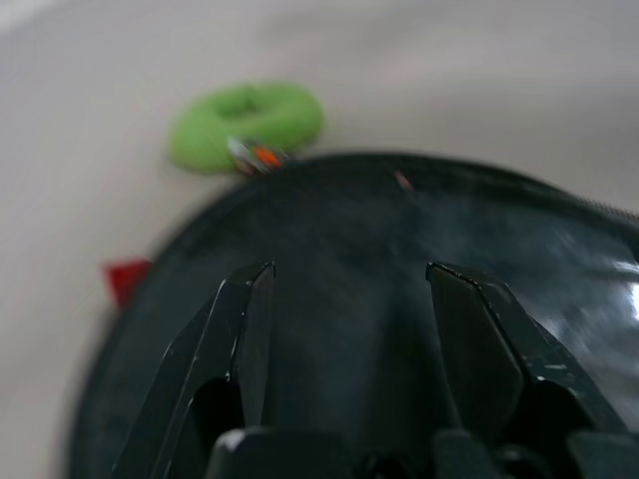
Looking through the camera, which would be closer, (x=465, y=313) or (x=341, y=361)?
(x=465, y=313)

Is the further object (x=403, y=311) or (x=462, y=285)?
(x=403, y=311)

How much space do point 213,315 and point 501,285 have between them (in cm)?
5.4

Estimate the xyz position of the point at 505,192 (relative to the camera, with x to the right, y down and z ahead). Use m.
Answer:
(0.061, -0.016, 0.128)

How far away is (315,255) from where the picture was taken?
0.400ft

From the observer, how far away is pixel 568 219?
0.389 ft

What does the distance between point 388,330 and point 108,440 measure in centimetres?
7.7

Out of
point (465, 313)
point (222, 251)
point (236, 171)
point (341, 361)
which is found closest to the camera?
point (465, 313)

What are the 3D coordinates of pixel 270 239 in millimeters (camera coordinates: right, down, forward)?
(-16, 0, 126)

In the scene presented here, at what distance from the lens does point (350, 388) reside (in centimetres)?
9.3

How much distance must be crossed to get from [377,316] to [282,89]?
159mm

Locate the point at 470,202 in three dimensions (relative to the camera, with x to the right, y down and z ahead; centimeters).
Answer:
(5.0, -1.3, 12.9)

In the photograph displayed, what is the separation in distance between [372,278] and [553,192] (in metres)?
0.067

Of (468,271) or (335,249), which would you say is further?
(335,249)

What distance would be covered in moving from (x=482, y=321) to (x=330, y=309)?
4.8 cm

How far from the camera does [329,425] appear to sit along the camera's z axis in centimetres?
8.6

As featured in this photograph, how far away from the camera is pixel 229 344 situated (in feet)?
0.192

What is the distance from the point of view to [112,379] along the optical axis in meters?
0.108

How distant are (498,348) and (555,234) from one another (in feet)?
0.237

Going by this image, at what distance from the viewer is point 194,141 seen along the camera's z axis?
0.200 meters

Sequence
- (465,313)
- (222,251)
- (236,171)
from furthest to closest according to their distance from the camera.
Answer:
(236,171) → (222,251) → (465,313)

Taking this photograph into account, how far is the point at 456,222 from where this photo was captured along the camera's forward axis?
125 mm

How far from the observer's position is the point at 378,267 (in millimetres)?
118
